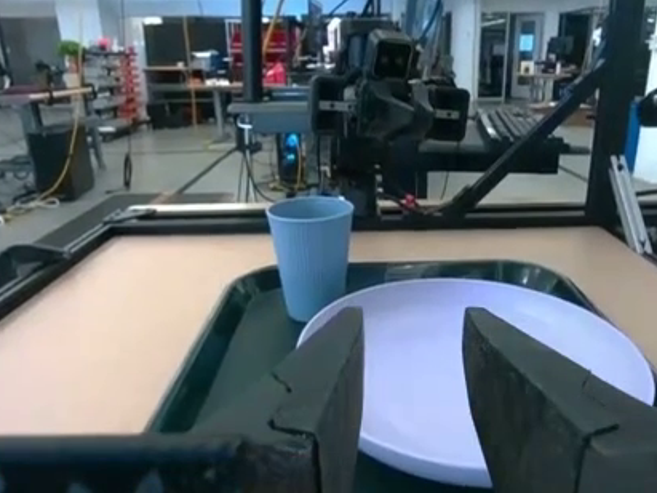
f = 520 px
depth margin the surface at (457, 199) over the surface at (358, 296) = 362 mm
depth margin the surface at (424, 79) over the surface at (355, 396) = 515 mm
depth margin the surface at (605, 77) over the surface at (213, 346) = 312 mm
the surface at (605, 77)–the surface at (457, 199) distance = 302 mm
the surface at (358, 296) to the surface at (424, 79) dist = 275 mm
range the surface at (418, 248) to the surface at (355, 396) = 718 mm
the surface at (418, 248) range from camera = 794 mm
